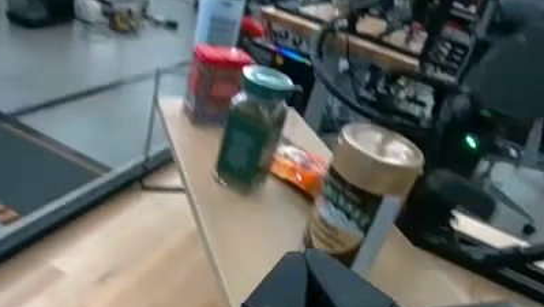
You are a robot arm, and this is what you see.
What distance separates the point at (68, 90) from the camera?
9 ft
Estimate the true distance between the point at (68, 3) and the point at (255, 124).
13 ft
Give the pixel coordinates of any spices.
(255, 126)
